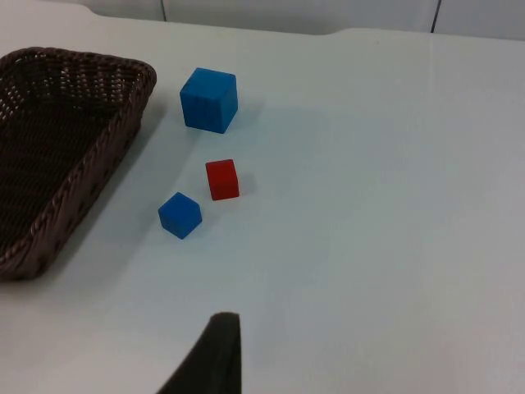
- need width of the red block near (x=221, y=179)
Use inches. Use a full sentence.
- A gripper closing on the red block near (x=221, y=179) needs an opening of about 1.1 inches.
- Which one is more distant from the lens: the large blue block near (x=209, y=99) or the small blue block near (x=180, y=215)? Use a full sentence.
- Between the large blue block near (x=209, y=99) and the small blue block near (x=180, y=215), the more distant from the lens is the large blue block.
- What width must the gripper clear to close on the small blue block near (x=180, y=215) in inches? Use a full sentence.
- From the image, the width of the small blue block near (x=180, y=215) is estimated at 1.6 inches.
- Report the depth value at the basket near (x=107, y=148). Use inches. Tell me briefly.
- The basket near (x=107, y=148) is at a depth of 19.9 inches.
